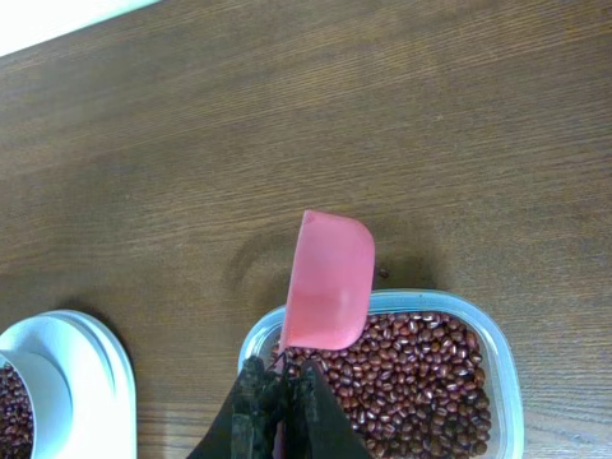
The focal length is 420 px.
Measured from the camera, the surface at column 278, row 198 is 35 centimeters away.
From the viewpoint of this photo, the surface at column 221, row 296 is 35 centimeters away.
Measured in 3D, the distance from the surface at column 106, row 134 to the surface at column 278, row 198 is 20 centimeters.
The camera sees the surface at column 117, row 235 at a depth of 39 centimeters.
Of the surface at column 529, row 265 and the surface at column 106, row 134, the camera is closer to the surface at column 529, row 265.
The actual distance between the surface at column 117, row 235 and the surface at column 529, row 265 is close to 35 centimeters.
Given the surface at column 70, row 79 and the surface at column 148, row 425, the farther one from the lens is the surface at column 70, row 79.
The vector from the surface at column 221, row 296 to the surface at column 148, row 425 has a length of 13 centimeters.
